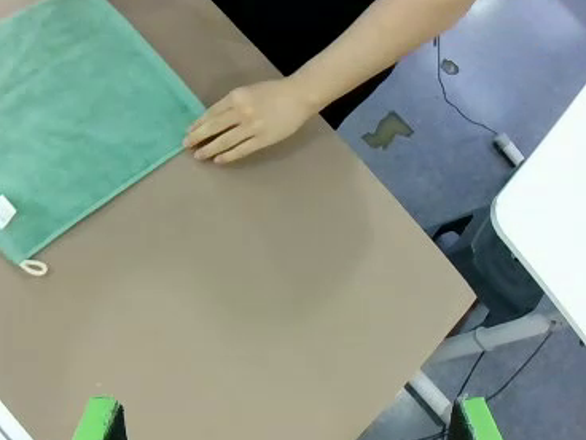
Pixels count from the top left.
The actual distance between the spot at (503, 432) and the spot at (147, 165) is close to 1.60 metres.
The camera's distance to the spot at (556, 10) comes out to 2.75 metres.
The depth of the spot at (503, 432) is 1.79 metres.
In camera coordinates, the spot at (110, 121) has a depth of 0.76 metres.
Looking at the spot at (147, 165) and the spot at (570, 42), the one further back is the spot at (570, 42).
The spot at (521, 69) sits 2.44 metres from the camera.
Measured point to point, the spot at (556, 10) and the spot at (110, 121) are 2.78 metres apart.
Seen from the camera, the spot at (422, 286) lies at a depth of 0.83 metres.
